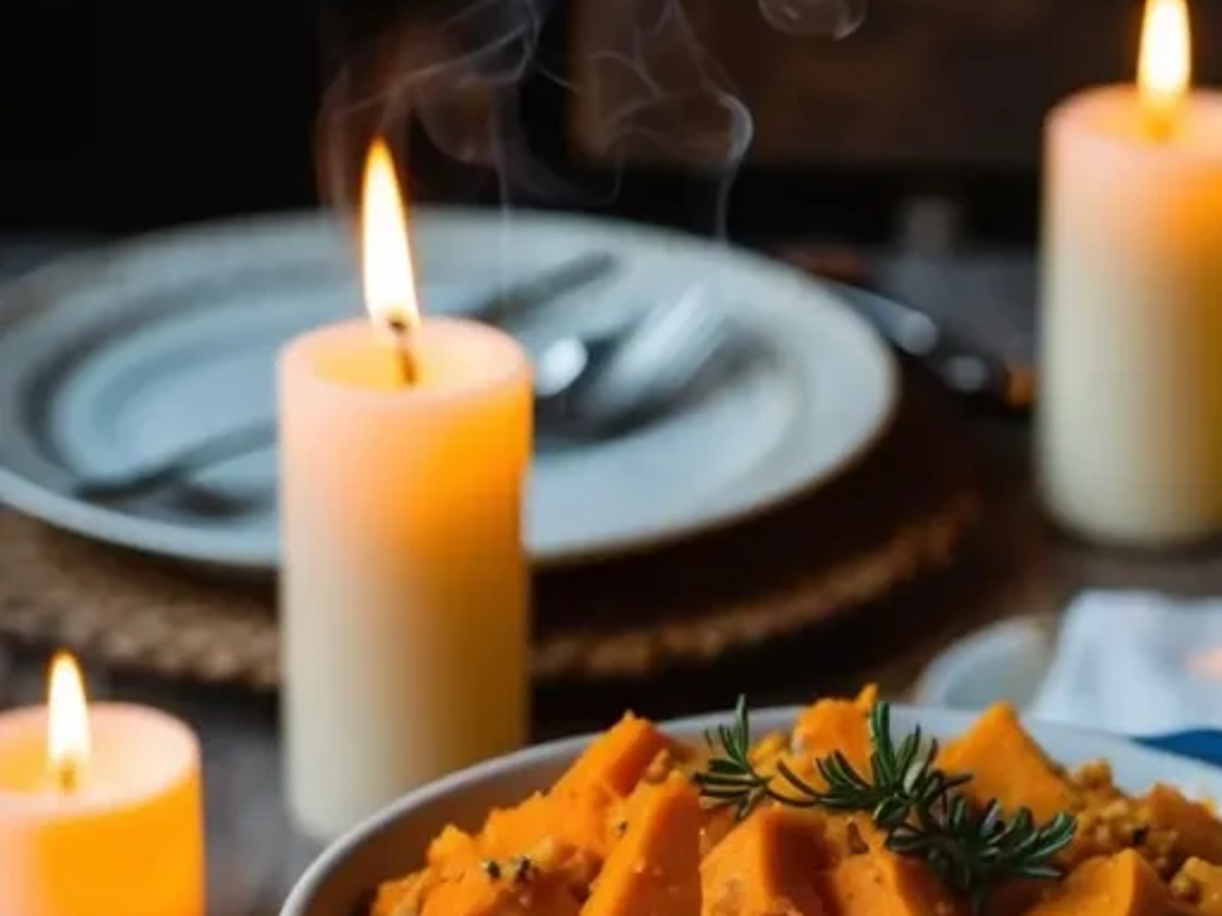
The estimated width of the lit candle at <398, 541> is 6.0 centimeters.
Between the lit candle at <398, 541> and the rosemary sprig, the greater distance from the camera belongs to the lit candle.
Relative to the camera, the sweet potato chunk at <646, 890> sits at a depth of 103.6 centimeters.
The estimated length of the lit candle at <398, 541> is 16.6 centimeters.
The estimate for the length of the rosemary sprig is 7.3 centimeters.
